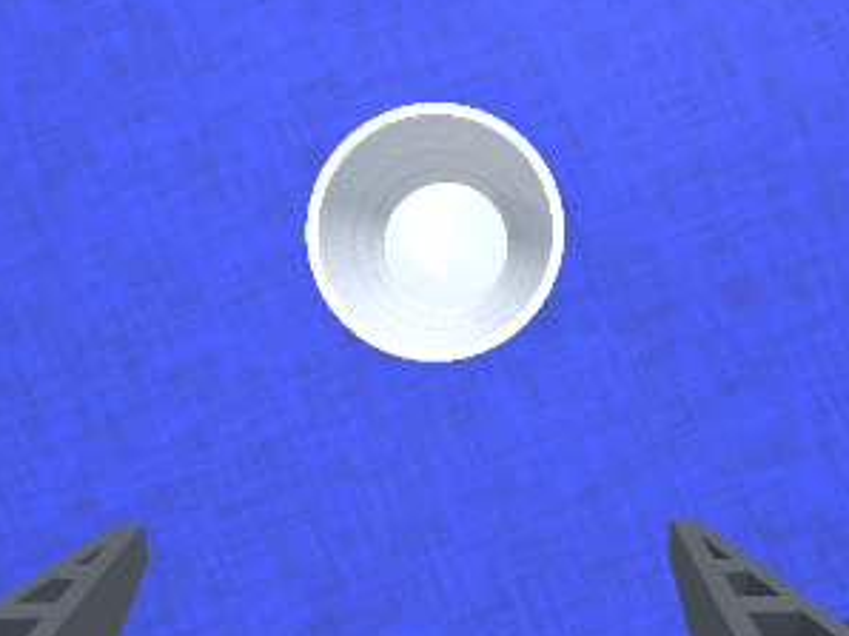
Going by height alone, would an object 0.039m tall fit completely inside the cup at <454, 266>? yes
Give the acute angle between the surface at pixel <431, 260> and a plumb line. 90°
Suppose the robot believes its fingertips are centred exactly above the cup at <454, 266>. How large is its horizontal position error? 0.061m
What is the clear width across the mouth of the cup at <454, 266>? 0.079m
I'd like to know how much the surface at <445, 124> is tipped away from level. 84°
